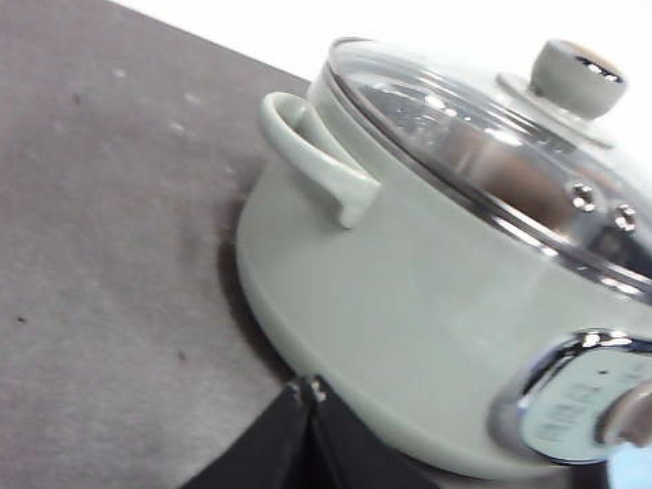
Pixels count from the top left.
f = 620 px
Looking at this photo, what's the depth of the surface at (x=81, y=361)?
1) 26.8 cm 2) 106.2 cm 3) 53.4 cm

1)

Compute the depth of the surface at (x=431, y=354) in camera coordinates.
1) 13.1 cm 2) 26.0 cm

2)

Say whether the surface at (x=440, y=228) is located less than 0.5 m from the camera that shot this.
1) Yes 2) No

1)

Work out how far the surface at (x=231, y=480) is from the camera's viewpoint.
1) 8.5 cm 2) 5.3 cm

1)

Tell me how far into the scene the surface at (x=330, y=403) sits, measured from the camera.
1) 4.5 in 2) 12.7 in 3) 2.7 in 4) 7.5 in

1)

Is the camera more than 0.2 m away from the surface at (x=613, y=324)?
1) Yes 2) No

1)

